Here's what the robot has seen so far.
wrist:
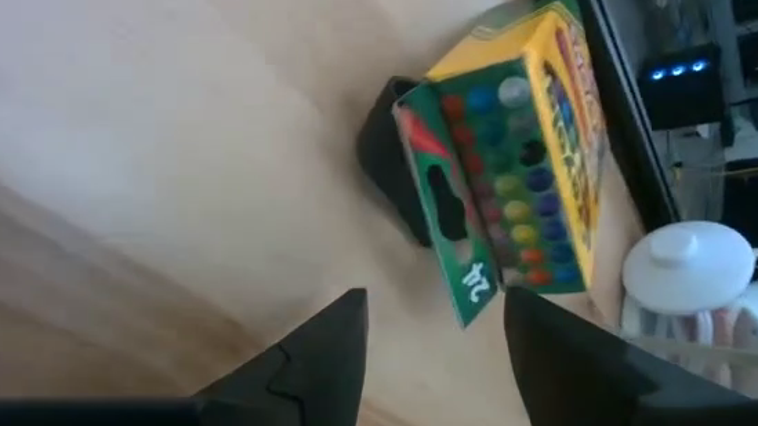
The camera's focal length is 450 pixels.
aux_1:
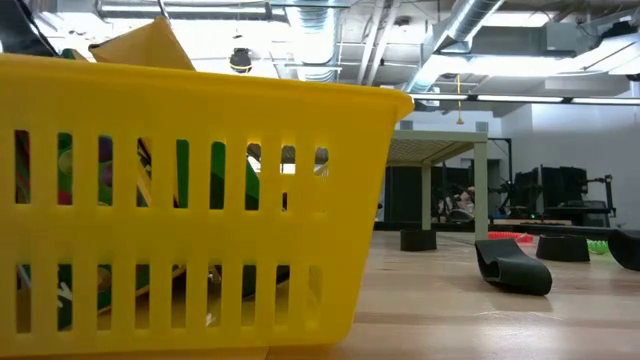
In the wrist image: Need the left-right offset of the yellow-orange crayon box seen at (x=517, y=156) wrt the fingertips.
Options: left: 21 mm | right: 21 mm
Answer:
right: 21 mm
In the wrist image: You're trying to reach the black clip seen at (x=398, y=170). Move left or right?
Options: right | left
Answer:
left
